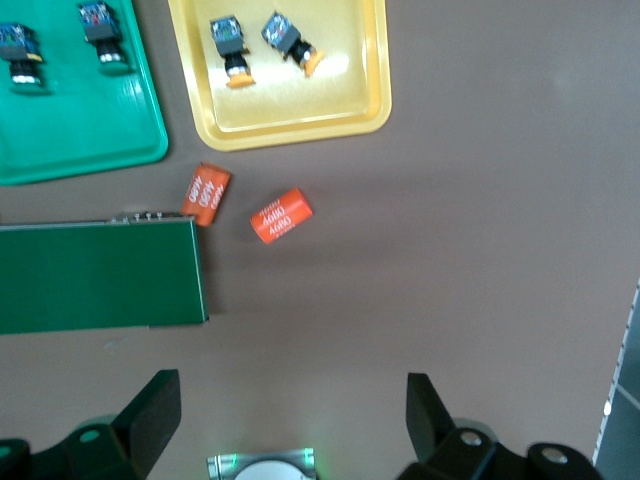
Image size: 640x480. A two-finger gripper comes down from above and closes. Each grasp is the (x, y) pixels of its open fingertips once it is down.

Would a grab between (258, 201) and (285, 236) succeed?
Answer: Yes

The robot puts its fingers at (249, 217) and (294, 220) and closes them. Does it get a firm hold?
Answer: No

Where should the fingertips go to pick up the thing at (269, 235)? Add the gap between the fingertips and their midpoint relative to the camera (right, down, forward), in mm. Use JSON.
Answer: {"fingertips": [[269, 195], [293, 231]], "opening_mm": 65, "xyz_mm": [-61, -41, 571]}

